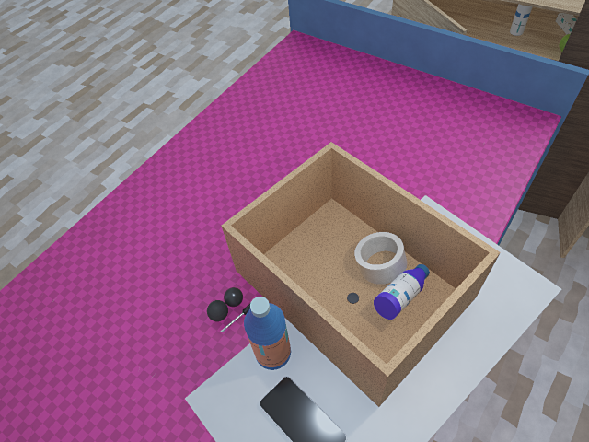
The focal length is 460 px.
<question>When you look at this picture and think about how far things are from the camera, which would you say is nearer, the bottle @ (268, 333) or the ball @ (233, 296)?</question>
<answer>The bottle.</answer>
<question>Work out how far the phone @ (299, 414) is from the camera's viewpoint. A rough figure will do. Spell it out.</question>
<answer>Eighty-two centimetres.</answer>
<question>Identify whichever of the surface at (489, 63) and the surface at (334, 310) lies farther from the camera.</question>
<answer>The surface at (489, 63).</answer>
<question>Range to the surface at (455, 133)? A rough figure will do. Spell it out.</question>
<answer>One hundred twenty-one centimetres.</answer>
